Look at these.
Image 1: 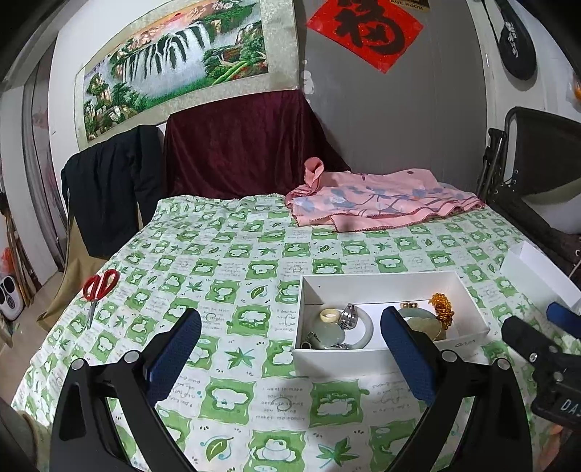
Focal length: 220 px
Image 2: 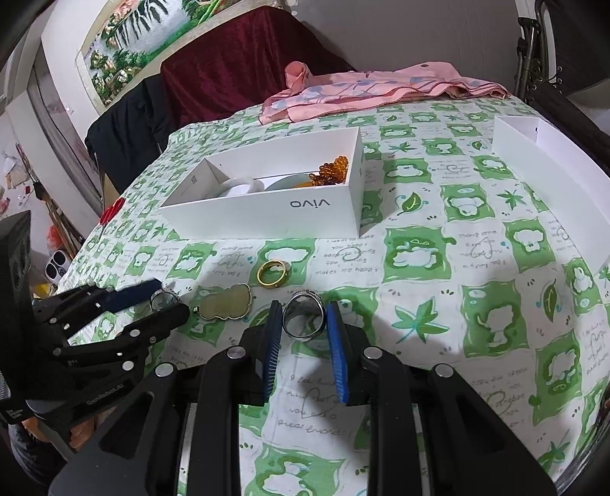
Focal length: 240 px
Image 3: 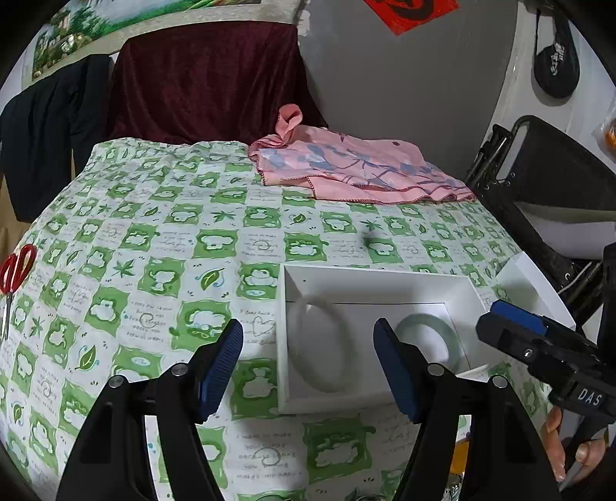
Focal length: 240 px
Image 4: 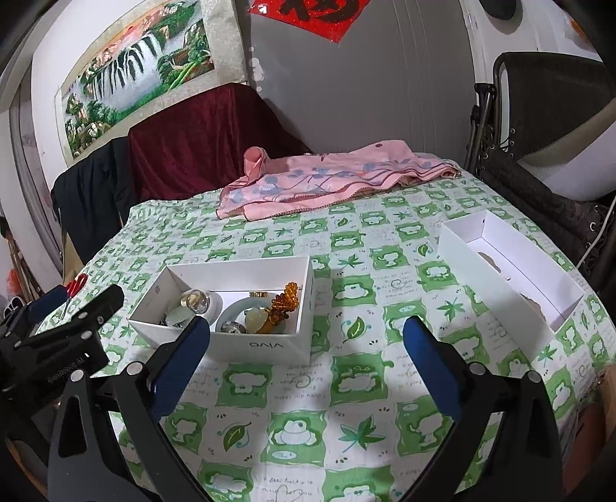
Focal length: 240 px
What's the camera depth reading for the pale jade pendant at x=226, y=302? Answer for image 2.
6.2 inches
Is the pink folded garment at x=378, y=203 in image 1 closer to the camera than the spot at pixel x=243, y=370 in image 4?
no
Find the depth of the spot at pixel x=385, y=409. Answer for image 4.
5.3 inches
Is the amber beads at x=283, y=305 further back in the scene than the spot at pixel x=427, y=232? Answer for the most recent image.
no
